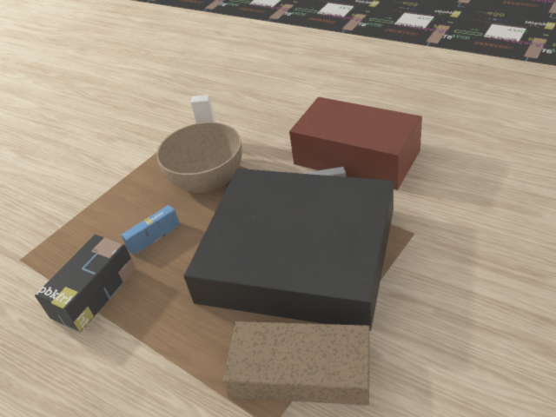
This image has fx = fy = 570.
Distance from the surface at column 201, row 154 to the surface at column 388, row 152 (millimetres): 207
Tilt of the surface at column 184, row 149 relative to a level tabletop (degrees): 65
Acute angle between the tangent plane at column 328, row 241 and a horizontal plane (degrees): 0
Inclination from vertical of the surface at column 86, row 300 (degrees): 0
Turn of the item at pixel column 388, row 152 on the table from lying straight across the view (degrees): 29
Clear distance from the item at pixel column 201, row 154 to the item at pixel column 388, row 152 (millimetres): 49
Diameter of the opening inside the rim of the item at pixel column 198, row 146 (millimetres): 83
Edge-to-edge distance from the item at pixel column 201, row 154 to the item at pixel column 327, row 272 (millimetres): 11
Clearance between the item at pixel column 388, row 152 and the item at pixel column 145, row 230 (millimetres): 136
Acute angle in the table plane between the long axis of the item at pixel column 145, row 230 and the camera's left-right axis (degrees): 41
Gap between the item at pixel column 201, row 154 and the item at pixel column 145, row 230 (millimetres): 26
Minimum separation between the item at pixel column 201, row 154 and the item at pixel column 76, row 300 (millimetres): 89
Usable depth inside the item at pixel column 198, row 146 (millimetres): 36
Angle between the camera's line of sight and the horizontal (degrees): 43
